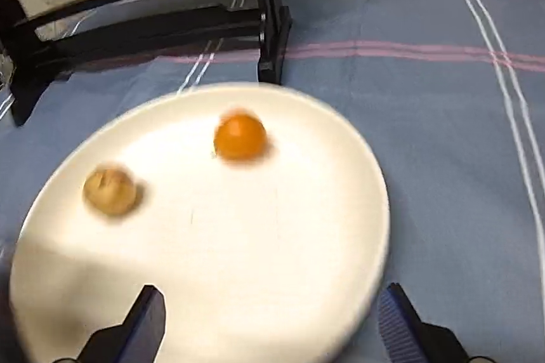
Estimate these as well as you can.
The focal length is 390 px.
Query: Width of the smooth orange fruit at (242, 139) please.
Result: 3.7cm
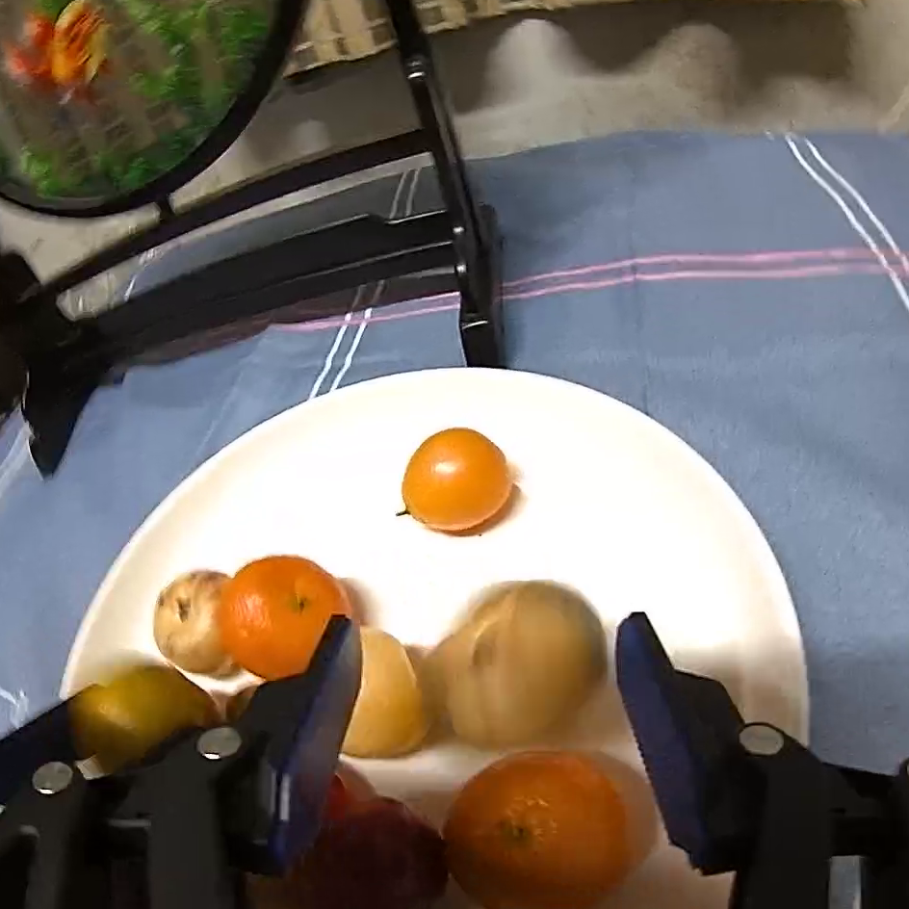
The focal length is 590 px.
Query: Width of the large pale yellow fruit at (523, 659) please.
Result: 5.1cm
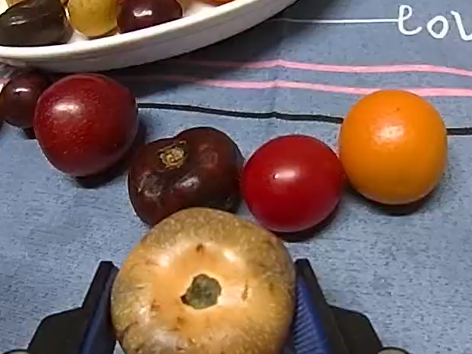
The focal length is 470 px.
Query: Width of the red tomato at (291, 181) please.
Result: 3.2cm
